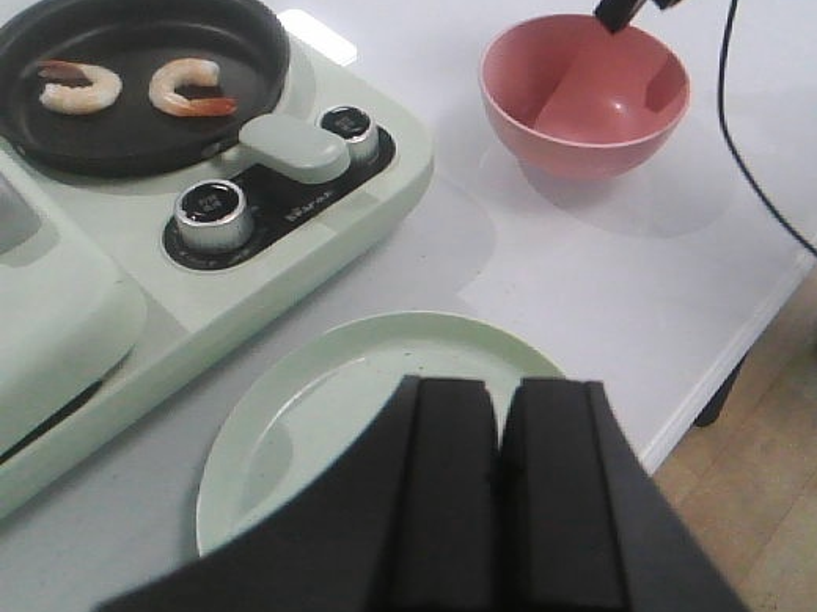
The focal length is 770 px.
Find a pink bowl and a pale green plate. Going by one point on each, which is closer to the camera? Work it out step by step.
Pink bowl: at (582, 98), depth ≈ 54.5 cm
Pale green plate: at (308, 407), depth ≈ 38.7 cm
Compare the depths: 38.7 < 54.5
Closer to the camera: pale green plate
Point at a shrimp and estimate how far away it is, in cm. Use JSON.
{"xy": [74, 101], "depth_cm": 43.6}
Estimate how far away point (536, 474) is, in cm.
8.9
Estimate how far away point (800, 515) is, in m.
1.220
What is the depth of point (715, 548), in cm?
117.6
